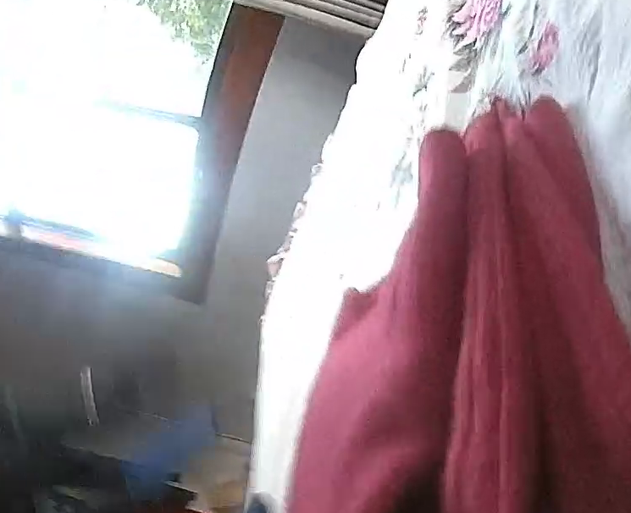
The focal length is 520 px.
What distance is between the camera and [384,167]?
0.632 meters

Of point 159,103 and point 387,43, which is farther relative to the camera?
point 159,103

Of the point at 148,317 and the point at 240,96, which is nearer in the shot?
the point at 240,96

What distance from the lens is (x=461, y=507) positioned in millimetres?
99

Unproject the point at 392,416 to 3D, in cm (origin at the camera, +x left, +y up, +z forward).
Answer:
(-1.9, -3.9, 12.3)

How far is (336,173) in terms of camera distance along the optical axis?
41.24 inches

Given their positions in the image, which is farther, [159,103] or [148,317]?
[148,317]

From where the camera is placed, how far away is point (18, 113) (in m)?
2.085

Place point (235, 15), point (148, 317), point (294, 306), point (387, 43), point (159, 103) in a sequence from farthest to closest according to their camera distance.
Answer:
point (148, 317)
point (159, 103)
point (235, 15)
point (294, 306)
point (387, 43)

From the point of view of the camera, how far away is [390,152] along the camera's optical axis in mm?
620

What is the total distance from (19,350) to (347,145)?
97.22 inches

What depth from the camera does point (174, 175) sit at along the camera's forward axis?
2185 millimetres

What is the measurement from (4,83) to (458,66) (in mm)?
2338

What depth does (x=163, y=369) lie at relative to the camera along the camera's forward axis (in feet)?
8.527

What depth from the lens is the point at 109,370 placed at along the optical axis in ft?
8.599

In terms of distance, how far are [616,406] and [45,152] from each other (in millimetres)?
2534

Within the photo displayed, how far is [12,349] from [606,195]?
310.1cm

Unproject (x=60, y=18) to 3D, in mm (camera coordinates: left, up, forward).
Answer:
(1088, 1060, 1854)

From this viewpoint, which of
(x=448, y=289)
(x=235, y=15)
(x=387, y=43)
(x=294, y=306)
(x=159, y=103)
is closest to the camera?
(x=448, y=289)

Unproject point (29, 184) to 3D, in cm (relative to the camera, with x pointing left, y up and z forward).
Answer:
(139.1, 42.3, 225.9)

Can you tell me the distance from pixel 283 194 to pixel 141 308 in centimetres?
92.0

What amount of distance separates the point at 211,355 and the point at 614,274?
8.208 ft

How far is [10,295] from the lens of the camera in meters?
2.437
